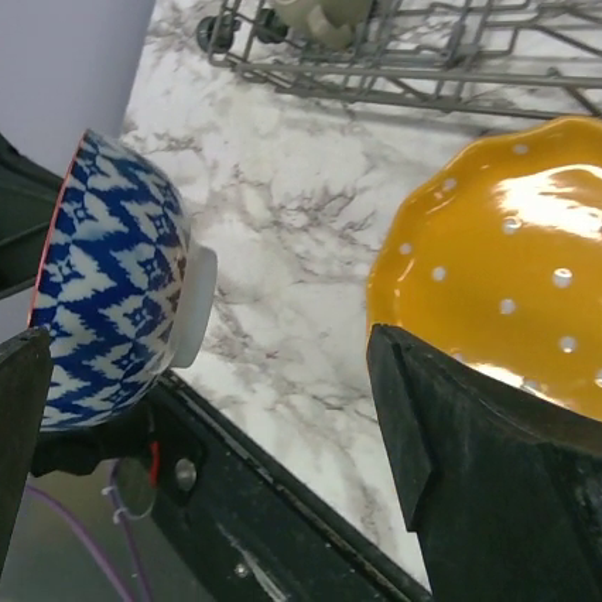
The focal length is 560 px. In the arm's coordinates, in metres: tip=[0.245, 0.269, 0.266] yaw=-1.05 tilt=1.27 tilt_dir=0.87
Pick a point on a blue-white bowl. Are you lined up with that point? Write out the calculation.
Blue-white bowl: pixel (125, 284)
Where the gripper would land if lowered straight down: (521, 365)
Offset right in the image ≈ -0.028 m
Offset up in the image ≈ 0.018 m
Image right, in the arm's axes = (cos(yaw), sin(yaw)) = (cos(-1.05), sin(-1.05)) = (0.498, -0.867)
Image up, in the arm's axes = (-sin(yaw), cos(yaw)) = (0.867, 0.498)
Move = offset right × image right + offset up × image up = -0.028 × (0.498, -0.867) + 0.018 × (0.867, 0.498) = (0.002, 0.033) m
Target = tip + move = (0.245, 0.269) + (0.002, 0.033) = (0.247, 0.302) m
Distance to move = √(0.002² + 0.033²) = 0.033 m
Lined up (within 0.02 m)? 0.033 ≥ 0.02, so no
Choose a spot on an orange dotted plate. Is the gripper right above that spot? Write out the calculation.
Orange dotted plate: pixel (530, 262)
Where the gripper would land if lowered straight down: (521, 365)
Offset right in the image ≈ 0.011 m
Offset up in the image ≈ 0.051 m
Image right, in the arm's axes = (cos(yaw), sin(yaw)) = (cos(-1.05), sin(-1.05)) = (0.498, -0.867)
Image up, in the arm's axes = (-sin(yaw), cos(yaw)) = (0.867, 0.498)
Move = offset right × image right + offset up × image up = 0.011 × (0.498, -0.867) + 0.051 × (0.867, 0.498) = (0.050, 0.016) m
Target = tip + move = (0.245, 0.269) + (0.050, 0.016) = (0.295, 0.285) m
Distance to move = √(0.050² + 0.016²) = 0.052 m
Lined up (within 0.02 m)? 0.052 ≥ 0.02, so no
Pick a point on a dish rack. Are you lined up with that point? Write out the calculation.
Dish rack: pixel (533, 21)
Where the gripper would land if lowered straight down: (521, 365)
Offset right in the image ≈ 0.021 m
Offset up in the image ≈ 0.207 m
Image right, in the arm's axes = (cos(yaw), sin(yaw)) = (cos(-1.05), sin(-1.05)) = (0.498, -0.867)
Image up, in the arm's axes = (-sin(yaw), cos(yaw)) = (0.867, 0.498)
Move = offset right × image right + offset up × image up = 0.021 × (0.498, -0.867) + 0.207 × (0.867, 0.498) = (0.190, 0.085) m
Target = tip + move = (0.245, 0.269) + (0.190, 0.085) = (0.435, 0.354) m
Distance to move = √(0.190² + 0.085²) = 0.208 m
Lined up (within 0.02 m)? 0.208 ≥ 0.02, so no
